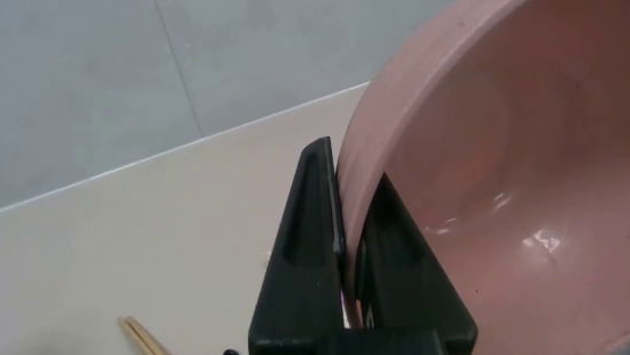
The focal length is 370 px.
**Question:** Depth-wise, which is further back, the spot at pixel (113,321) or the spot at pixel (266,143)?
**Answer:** spot at pixel (266,143)

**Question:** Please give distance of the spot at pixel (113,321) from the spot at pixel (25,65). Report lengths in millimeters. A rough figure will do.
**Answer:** 367

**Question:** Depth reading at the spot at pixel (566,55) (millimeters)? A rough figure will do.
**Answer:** 123

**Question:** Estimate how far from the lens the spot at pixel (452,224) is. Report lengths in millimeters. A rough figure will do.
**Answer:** 158

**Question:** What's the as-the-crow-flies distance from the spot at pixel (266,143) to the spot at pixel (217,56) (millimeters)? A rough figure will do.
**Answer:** 163

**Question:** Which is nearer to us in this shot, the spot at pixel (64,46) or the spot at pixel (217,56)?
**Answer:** spot at pixel (64,46)

